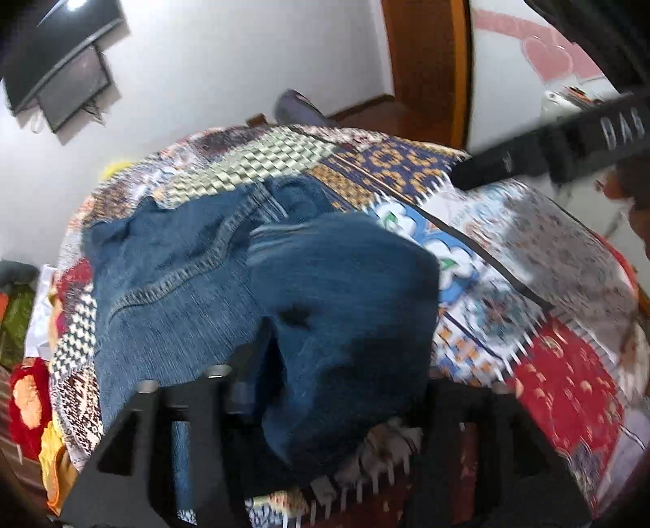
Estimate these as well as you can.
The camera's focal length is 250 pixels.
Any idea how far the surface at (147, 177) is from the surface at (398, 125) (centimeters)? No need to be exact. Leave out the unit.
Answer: 161
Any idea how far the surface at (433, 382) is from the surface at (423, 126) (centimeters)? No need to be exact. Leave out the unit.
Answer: 185
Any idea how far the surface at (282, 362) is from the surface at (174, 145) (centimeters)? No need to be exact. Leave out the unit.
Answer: 80
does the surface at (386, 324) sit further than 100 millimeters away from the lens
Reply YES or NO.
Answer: NO
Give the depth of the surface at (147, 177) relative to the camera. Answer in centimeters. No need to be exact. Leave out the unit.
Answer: 48
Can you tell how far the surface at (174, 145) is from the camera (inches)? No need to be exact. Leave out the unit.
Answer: 24
